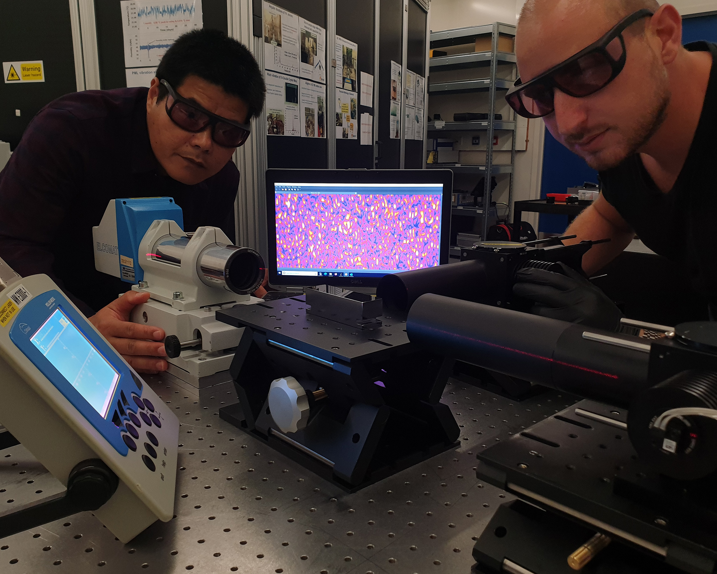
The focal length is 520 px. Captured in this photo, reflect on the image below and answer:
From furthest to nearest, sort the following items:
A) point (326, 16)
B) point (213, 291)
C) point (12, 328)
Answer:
point (326, 16)
point (213, 291)
point (12, 328)

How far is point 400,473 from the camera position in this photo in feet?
2.36

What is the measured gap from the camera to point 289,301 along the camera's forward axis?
902 mm

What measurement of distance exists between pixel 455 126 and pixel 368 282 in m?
4.07

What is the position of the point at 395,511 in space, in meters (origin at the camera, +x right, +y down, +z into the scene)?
(0.05, 0.27, 0.64)

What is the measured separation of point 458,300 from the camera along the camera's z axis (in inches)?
23.7

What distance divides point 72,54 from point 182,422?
1815mm

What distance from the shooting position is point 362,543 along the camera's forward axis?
1.91 ft

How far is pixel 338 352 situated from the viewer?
637 mm

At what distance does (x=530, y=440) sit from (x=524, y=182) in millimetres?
5472

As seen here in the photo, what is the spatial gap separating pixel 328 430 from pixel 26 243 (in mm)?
999

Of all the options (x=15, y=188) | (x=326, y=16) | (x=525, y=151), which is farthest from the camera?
(x=525, y=151)

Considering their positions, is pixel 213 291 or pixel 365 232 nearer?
pixel 213 291

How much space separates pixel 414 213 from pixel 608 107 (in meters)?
0.73

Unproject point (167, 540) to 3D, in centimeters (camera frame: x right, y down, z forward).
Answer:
(-21, 28, 59)

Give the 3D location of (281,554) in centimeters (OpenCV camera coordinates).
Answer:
(-8, 29, 57)

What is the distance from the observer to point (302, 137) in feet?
7.76

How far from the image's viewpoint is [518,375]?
1.68 ft

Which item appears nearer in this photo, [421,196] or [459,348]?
[459,348]

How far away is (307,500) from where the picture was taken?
0.66 meters

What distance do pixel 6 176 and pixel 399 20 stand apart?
263 cm

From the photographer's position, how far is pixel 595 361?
17.8 inches

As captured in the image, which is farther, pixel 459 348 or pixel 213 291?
pixel 213 291
